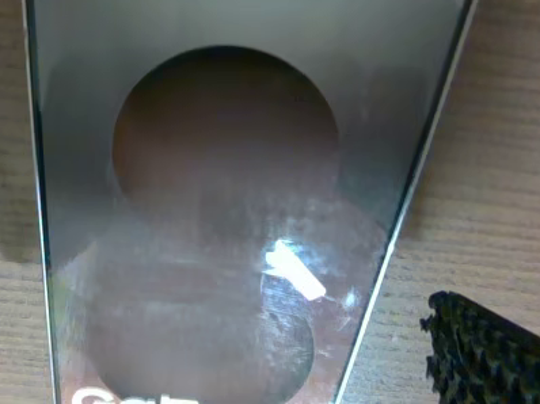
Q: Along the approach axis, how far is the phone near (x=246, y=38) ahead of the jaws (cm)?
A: 1.6 cm.
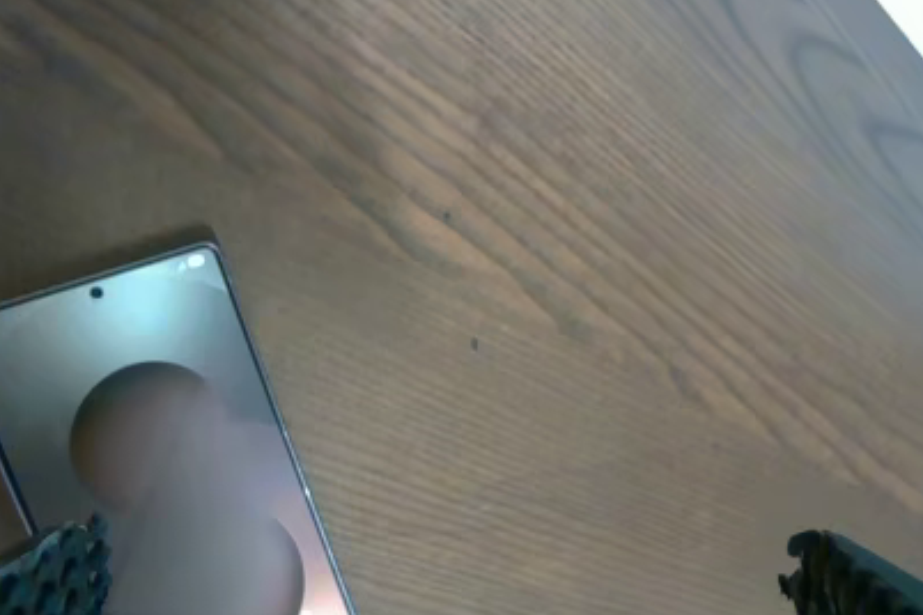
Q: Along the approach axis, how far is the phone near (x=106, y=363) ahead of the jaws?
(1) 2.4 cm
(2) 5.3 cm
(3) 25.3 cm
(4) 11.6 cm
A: (4)
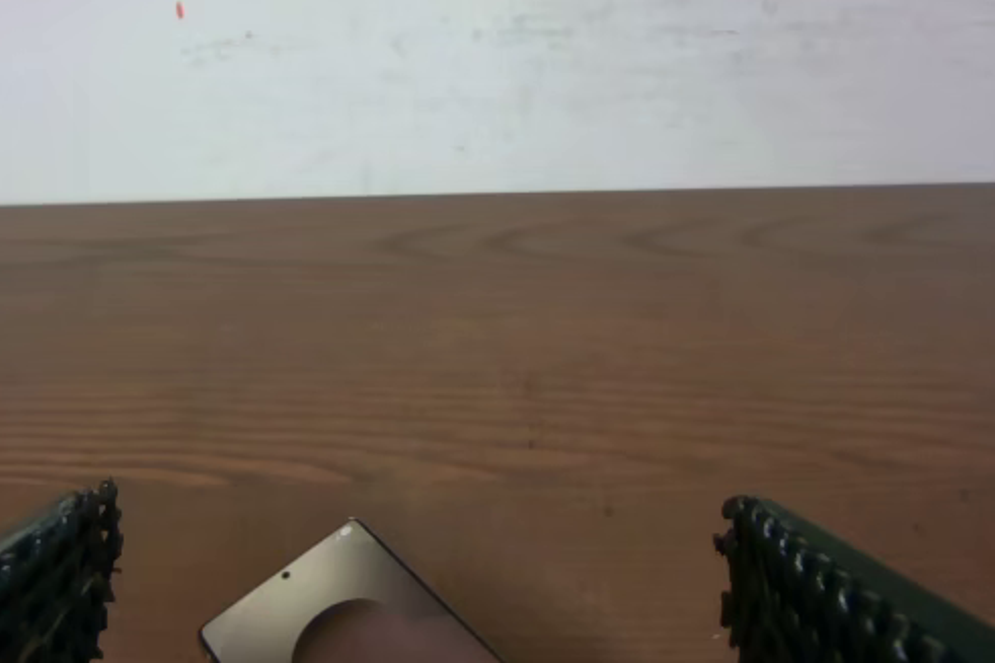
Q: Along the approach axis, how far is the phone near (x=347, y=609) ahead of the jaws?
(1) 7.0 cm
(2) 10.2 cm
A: (2)
